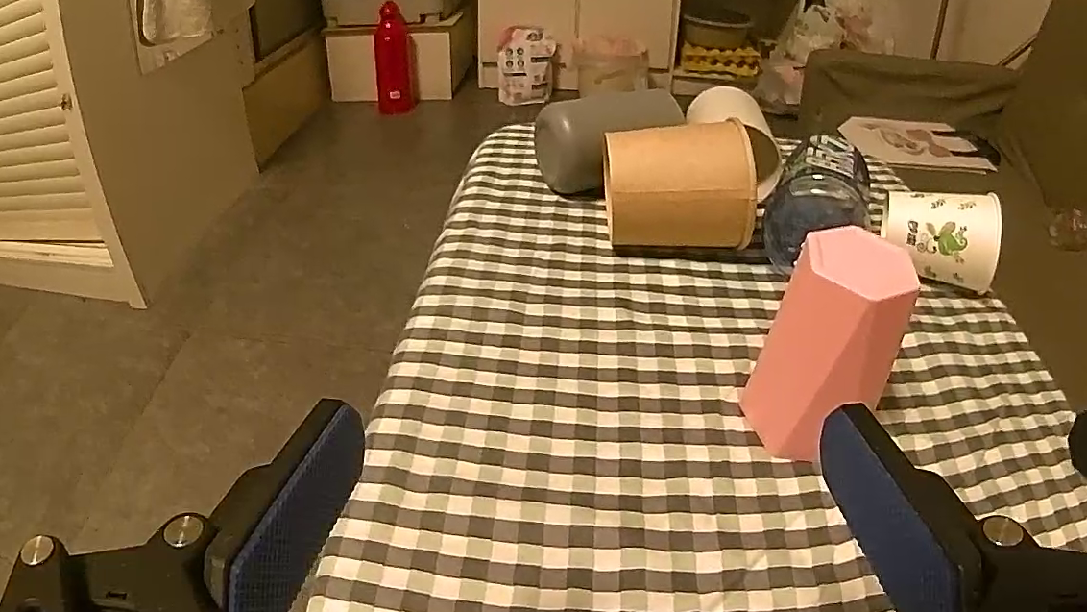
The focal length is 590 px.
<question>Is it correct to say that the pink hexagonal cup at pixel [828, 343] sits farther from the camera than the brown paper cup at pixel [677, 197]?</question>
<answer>no</answer>
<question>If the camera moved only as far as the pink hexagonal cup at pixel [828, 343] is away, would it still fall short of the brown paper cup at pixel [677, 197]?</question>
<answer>yes</answer>
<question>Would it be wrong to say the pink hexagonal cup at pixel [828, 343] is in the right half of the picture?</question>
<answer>no</answer>
